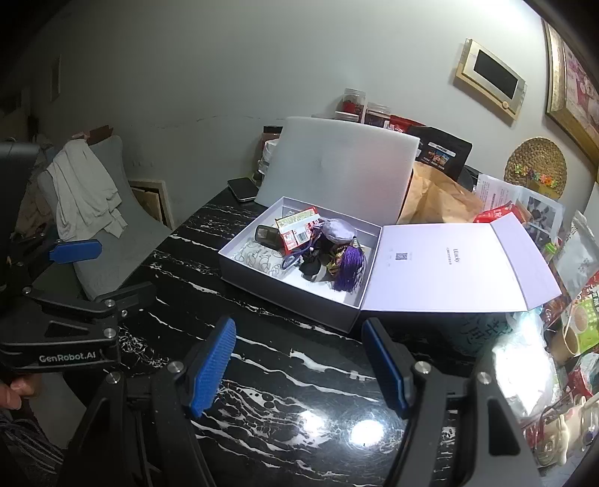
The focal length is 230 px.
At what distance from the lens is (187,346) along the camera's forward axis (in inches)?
10.91

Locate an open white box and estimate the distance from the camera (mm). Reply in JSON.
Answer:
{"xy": [292, 300], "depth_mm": 325}

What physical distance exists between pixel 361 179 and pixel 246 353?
1.247 ft

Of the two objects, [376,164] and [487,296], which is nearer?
[487,296]

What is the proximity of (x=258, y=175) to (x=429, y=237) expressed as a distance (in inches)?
20.83

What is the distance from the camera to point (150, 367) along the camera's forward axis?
0.790 feet

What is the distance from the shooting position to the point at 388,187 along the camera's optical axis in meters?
0.41

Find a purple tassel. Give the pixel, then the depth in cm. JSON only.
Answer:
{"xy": [351, 269], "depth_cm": 36.5}

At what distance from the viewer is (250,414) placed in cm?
22.1

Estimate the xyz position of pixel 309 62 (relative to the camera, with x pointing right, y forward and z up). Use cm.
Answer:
(3.3, 48.0, 56.4)

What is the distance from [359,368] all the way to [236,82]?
0.82 m

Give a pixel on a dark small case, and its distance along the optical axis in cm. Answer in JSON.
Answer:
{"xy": [267, 236], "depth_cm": 37.9}

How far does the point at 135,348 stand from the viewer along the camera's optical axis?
10.08 inches

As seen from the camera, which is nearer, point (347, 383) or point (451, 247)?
point (347, 383)

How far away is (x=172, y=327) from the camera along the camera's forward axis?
29.5cm

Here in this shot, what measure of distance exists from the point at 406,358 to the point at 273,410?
0.21 meters

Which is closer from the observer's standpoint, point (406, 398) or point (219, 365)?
point (406, 398)

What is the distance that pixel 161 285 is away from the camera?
1.147ft

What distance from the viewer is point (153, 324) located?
292 mm

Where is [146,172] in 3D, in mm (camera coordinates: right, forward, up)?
(-729, 875, 414)
